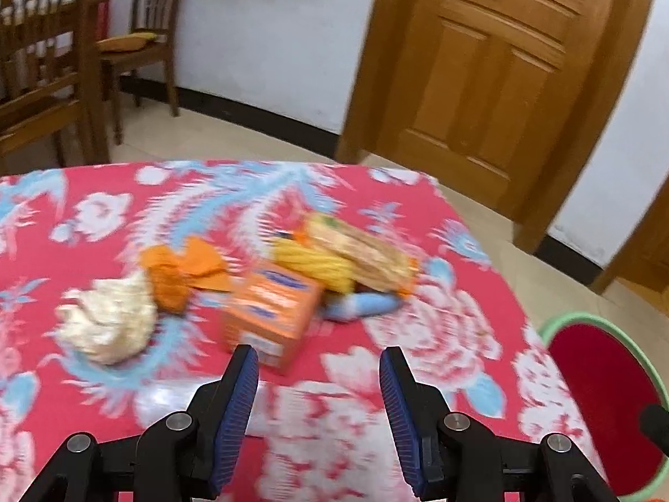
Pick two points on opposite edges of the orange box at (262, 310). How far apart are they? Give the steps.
Actual span ≈ 4.6 cm
Edges: (231, 296), (305, 330)
Span in pixels = √((305 - 231)² + (330 - 296)²) = 81 px
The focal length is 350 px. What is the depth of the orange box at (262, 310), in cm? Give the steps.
Depth = focal length · actual span / span in pixels = 350 · 4.6 / 81 = 19.9 cm
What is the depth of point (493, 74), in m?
1.177
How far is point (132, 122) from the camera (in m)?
1.559
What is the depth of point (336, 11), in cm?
112.9
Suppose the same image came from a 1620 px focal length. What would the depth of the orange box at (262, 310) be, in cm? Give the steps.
Depth = focal length · actual span / span in pixels = 1620 · 4.6 / 81 = 92.0 cm
